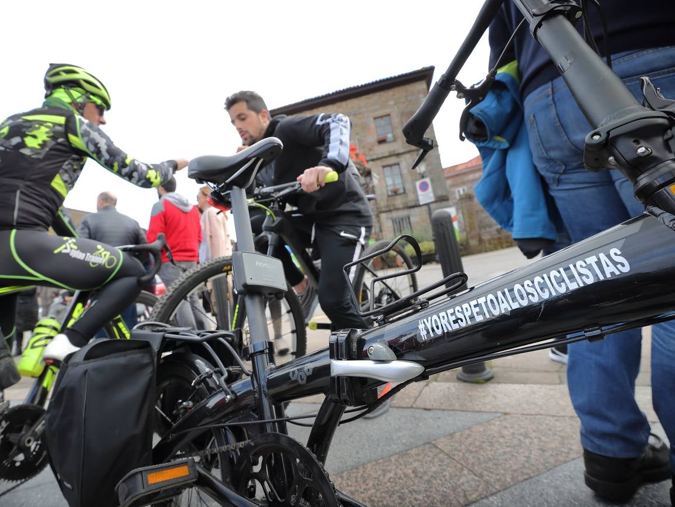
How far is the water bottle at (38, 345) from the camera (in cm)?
183.7
